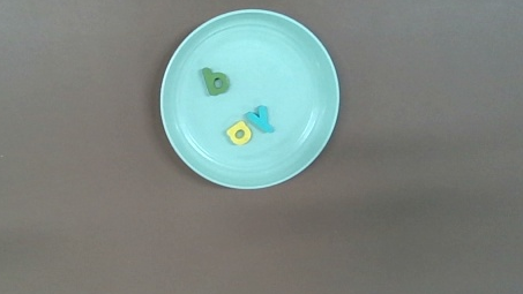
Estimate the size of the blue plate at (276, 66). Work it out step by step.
Actual span ≈ 19.8 cm
Edge pixels: (186, 163), (313, 35)
Span in the image = sqrt((313 - 186)^2 + (163 - 35)^2) = 180 px
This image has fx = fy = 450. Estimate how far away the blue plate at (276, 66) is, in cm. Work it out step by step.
Depth = focal length * actual span / span in the image = 450 * 19.8 / 180 = 49.5 cm
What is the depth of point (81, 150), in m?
0.529
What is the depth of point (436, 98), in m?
0.521
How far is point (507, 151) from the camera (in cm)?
53.8
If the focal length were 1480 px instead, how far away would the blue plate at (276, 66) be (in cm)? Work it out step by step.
Depth = focal length * actual span / span in the image = 1480 * 19.8 / 180 = 162.8 cm
